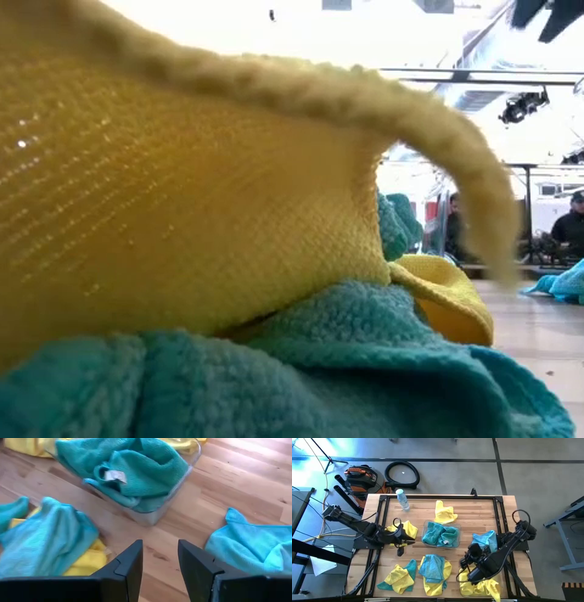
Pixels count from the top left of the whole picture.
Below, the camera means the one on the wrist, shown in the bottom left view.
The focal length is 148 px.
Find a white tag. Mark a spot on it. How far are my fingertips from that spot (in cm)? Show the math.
Where the fingertips would meet: pixel (162, 545), depth ≈ 10.9 cm
White tag: pixel (113, 476), depth ≈ 22.8 cm
Forward = object depth - fingertip depth = 22.8 - 10.9 = 11.9 cm
Right of the fingertips ≈ -6.4 cm
Down from the fingertips ≈ -8.6 cm
Distance = sqrt(forward^2 + right^2 + down^2) = sqrt(11.9^2 + (-6.4)^2 + (-8.6)^2) = 16.0 cm
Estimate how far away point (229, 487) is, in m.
0.338
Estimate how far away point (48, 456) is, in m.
0.381
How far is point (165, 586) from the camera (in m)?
0.275
